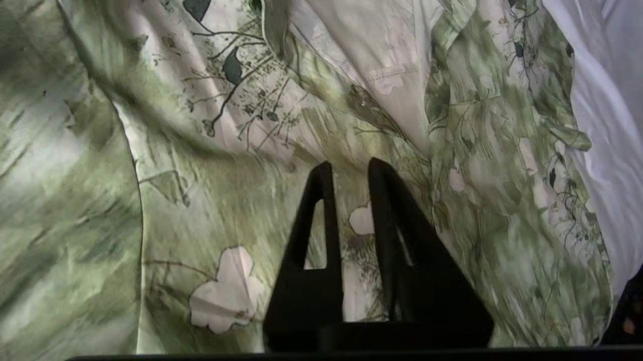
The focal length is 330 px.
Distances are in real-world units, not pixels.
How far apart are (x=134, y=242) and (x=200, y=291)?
0.137 ft

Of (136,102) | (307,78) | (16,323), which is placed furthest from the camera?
(307,78)

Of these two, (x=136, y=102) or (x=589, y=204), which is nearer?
(x=136, y=102)

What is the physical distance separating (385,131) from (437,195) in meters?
0.073

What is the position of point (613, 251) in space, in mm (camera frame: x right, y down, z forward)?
(385, 86, 423)

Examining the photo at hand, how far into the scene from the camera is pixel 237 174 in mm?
187

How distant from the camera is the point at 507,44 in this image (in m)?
0.366

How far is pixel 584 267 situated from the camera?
1.233 ft

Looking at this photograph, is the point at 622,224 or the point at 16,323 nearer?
the point at 16,323

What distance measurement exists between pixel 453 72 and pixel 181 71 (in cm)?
25.2

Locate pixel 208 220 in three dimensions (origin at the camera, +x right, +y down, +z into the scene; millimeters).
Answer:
(-61, 19, 181)

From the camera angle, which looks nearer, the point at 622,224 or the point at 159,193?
the point at 159,193

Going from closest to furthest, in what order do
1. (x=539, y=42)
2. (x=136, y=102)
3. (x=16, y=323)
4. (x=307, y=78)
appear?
(x=16, y=323) < (x=136, y=102) < (x=307, y=78) < (x=539, y=42)

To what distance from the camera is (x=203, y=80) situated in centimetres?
20.2

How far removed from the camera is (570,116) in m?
0.429

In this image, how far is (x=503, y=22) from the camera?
14.35 inches

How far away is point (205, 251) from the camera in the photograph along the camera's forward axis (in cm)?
17.8

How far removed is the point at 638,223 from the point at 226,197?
23.42 inches

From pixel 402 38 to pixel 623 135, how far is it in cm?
45.4

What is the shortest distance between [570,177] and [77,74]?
49.6 centimetres

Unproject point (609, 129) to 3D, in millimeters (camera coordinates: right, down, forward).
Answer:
(436, -84, 485)

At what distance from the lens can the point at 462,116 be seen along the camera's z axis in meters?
0.312

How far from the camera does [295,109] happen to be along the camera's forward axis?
0.742 feet
